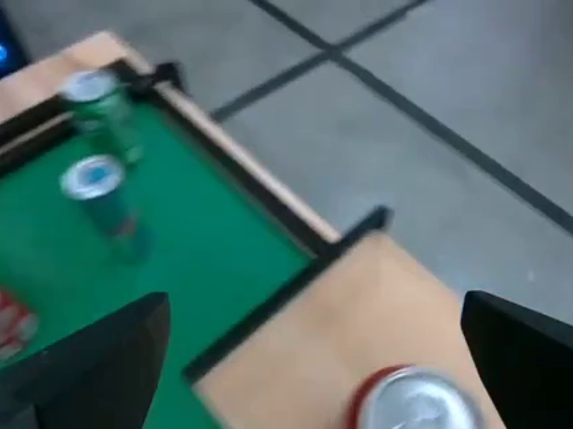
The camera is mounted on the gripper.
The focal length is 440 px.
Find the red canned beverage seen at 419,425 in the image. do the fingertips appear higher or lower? In the image, the fingertips appear higher than the red canned beverage seen at 419,425.
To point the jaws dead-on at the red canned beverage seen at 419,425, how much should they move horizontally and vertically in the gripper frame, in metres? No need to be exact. It's 0.05 m right and 0.10 m down.
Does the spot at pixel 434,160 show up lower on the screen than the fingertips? No.
